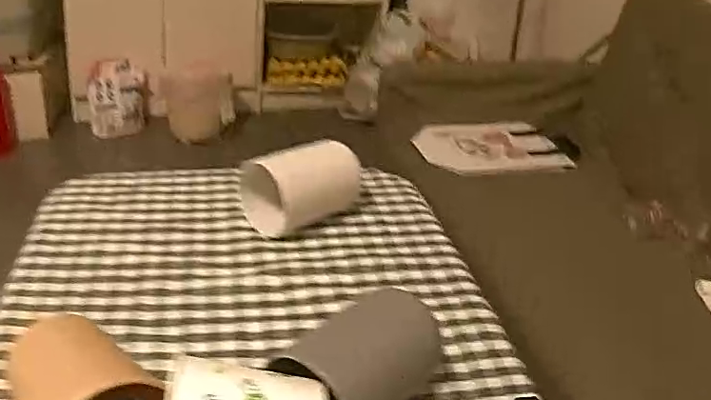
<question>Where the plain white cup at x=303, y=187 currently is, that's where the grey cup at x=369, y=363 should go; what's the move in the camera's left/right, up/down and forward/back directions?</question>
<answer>4.4 centimetres to the left; 11.9 centimetres up; 19.3 centimetres forward</answer>
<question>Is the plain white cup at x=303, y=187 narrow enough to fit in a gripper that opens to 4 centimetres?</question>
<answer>nope</answer>
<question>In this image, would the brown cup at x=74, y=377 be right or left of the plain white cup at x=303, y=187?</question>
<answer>left</answer>
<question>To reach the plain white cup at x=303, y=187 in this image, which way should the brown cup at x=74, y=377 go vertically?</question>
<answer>up</answer>
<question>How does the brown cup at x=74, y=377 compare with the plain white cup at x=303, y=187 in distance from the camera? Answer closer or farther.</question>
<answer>closer</answer>
